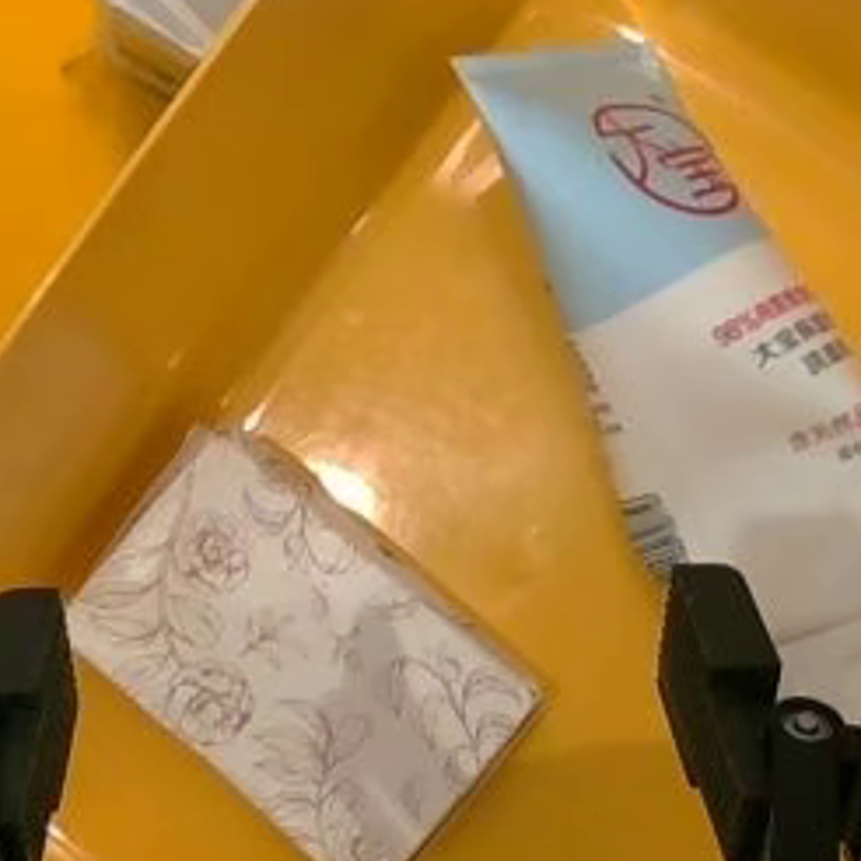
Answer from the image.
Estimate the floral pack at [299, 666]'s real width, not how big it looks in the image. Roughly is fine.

6 centimeters

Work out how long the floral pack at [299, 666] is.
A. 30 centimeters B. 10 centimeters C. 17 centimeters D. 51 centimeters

B. 10 centimeters

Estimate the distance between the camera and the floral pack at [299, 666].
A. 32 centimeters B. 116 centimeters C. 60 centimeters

A. 32 centimeters

